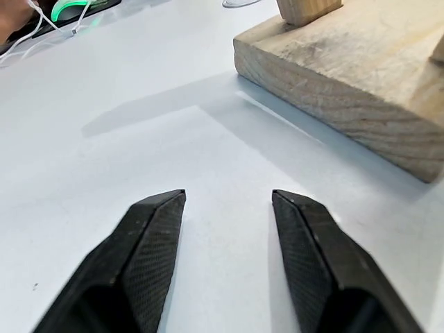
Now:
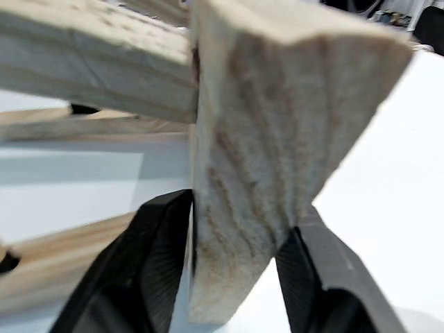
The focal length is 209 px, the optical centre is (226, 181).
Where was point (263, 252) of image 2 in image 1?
moved
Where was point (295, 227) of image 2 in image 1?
on the gripper
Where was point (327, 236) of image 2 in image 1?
on the gripper
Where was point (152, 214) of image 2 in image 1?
on the gripper
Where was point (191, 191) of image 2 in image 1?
on the gripper
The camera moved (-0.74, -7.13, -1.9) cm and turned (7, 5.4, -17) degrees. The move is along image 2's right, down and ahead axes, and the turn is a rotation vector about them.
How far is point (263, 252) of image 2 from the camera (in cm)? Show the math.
Match in image 1: it moved, so can't triangulate
Depth by eye ≈ 7.0 cm
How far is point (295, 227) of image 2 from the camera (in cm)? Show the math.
Match in image 1: it moves with the camera, so can't triangulate
Depth by eye ≈ 6.3 cm
